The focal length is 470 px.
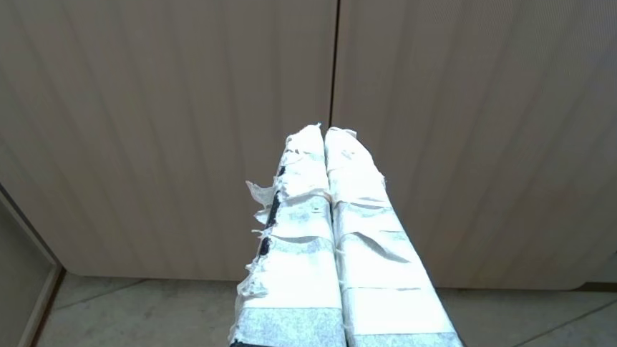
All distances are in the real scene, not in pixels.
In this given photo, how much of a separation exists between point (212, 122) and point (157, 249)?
0.291 m

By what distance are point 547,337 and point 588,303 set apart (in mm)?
105

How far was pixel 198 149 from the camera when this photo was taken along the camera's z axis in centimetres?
51.1

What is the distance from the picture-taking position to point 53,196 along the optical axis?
1.911 ft

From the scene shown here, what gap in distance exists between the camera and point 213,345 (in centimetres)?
73.5

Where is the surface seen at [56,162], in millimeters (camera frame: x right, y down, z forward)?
(-295, -13, 529)

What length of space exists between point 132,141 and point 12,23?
0.160 metres

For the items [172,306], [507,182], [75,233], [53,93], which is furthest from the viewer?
[172,306]

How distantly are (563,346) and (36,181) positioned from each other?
2.659 feet

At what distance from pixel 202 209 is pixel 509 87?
1.257 feet

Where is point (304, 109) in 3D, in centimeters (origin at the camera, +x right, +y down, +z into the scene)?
(-0.4, -6.4, 46.3)

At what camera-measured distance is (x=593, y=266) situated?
695mm

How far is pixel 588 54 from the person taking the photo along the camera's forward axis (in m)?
0.411

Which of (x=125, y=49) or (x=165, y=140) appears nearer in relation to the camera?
(x=125, y=49)

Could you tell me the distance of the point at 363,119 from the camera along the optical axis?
1.560 ft

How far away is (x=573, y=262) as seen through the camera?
2.254 feet

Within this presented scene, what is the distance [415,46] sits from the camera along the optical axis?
40.6cm

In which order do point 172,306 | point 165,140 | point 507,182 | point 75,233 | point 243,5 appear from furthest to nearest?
point 172,306
point 75,233
point 507,182
point 165,140
point 243,5

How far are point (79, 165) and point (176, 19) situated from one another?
247mm

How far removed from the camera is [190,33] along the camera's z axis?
0.394m

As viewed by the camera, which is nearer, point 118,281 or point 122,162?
point 122,162

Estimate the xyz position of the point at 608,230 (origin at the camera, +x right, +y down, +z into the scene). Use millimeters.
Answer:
(386, 73, 619)
